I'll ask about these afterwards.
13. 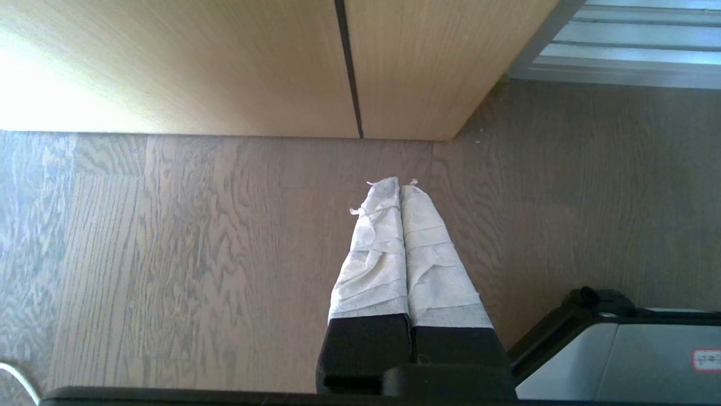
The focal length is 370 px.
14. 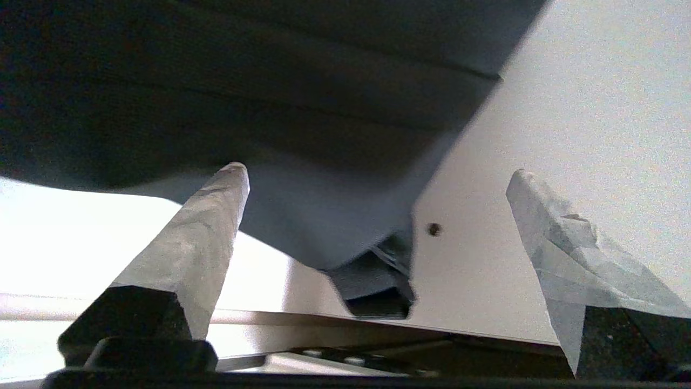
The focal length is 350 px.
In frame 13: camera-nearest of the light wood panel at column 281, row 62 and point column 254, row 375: The light wood panel at column 281, row 62.
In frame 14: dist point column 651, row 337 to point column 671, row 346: 3 millimeters.
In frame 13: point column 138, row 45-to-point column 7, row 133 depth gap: 315 millimeters.
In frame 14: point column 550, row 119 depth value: 246 millimeters.
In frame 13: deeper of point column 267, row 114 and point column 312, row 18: Point column 267, row 114.
